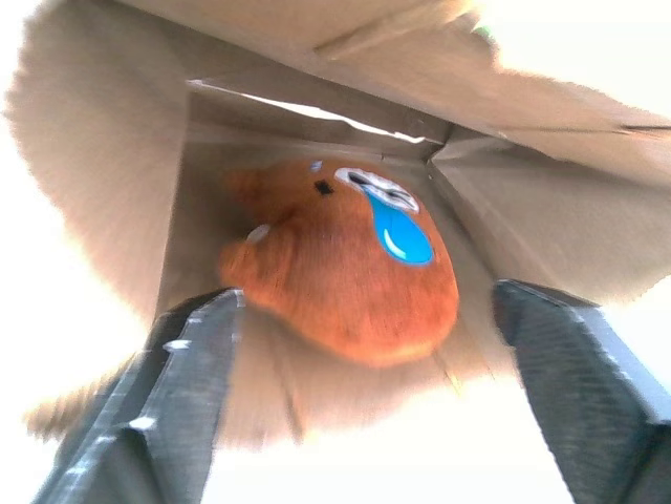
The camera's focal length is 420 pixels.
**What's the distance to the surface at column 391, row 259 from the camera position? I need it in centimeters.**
17.9cm

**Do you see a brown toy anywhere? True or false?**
True

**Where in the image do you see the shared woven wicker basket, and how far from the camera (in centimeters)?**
Can't see any shared woven wicker basket

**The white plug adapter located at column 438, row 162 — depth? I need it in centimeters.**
No white plug adapter visible

